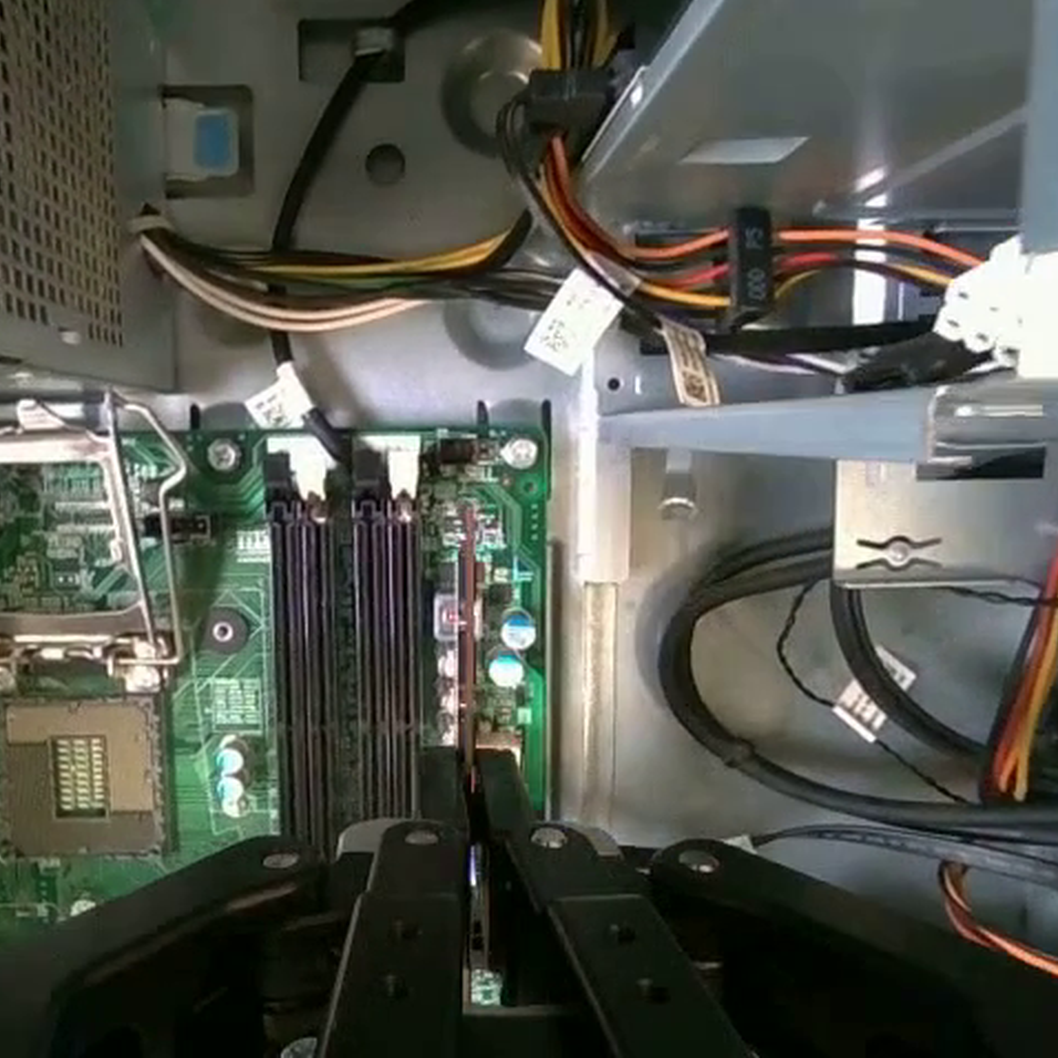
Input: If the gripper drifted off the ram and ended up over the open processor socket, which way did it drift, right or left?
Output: left
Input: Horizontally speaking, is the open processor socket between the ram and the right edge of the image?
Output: no
